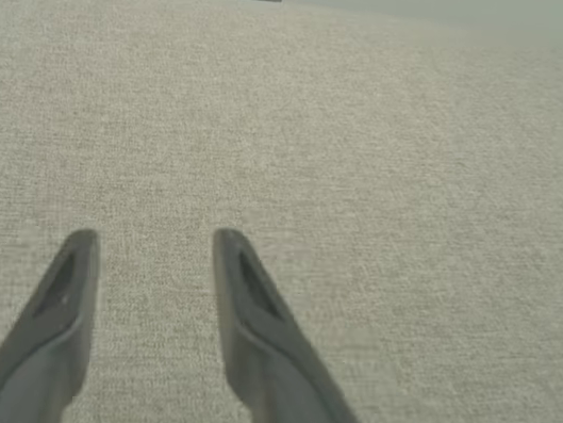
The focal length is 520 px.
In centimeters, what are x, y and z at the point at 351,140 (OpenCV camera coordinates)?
(3.3, -3.6, 27.3)

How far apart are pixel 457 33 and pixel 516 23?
0.492 meters

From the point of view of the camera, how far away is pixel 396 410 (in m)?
0.176

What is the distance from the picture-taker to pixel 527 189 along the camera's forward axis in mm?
281

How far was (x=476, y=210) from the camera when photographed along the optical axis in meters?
0.257

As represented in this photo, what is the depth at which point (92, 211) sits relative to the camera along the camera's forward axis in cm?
19.2

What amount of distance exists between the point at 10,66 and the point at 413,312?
0.223m

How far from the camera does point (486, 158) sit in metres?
0.293

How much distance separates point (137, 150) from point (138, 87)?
54 mm

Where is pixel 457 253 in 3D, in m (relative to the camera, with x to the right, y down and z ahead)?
(0.069, 0.017, 0.233)

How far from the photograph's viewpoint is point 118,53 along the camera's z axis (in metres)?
0.286

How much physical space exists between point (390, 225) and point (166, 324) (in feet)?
0.356

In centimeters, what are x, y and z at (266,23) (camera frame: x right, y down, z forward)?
(-1.0, -13.3, 37.7)

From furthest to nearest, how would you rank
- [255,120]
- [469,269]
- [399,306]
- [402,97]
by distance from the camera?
1. [402,97]
2. [255,120]
3. [469,269]
4. [399,306]

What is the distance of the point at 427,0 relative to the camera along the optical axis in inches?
32.18

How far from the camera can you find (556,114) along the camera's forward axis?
357mm

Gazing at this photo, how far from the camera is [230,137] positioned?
249mm

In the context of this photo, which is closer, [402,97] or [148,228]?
[148,228]

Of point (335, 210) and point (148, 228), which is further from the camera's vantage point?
point (335, 210)

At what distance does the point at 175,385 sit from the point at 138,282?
0.127 feet

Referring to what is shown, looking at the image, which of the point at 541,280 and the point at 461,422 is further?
the point at 541,280

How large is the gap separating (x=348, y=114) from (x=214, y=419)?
0.612ft

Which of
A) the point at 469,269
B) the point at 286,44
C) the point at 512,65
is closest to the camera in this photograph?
the point at 469,269
